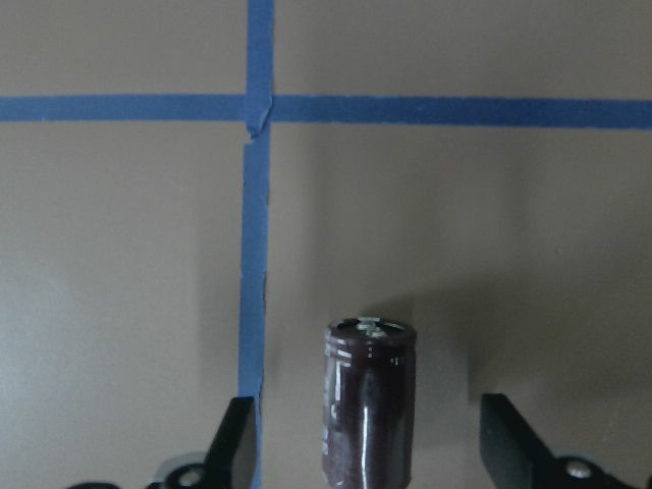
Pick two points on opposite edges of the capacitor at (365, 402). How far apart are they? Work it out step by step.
Real size ≈ 2.9 cm
Endpoints: (324, 402), (414, 404)
Apparent size = √((414 - 324)² + (404 - 402)²) = 90 px
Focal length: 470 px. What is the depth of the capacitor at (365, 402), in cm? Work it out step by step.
Depth = focal length · real size / apparent size = 470 · 2.9 / 90 = 15.1 cm
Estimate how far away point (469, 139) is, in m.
0.162
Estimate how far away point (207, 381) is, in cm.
18.2
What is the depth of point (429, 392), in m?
0.171
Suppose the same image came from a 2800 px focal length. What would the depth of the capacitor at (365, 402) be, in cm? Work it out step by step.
Depth = focal length · real size / apparent size = 2800 · 2.9 / 90 = 90.2 cm
